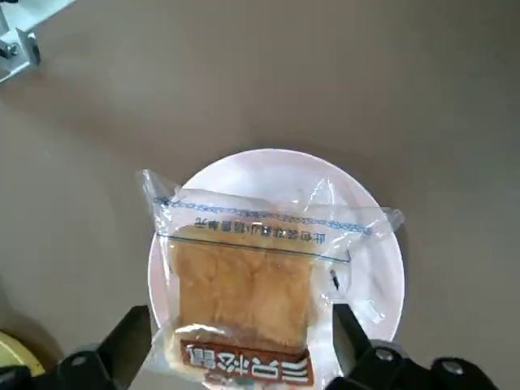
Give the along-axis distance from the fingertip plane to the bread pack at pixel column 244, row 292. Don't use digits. two centimetres
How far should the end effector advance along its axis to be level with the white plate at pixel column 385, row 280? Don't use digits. five centimetres
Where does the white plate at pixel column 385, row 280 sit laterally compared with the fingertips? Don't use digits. right: nine centimetres
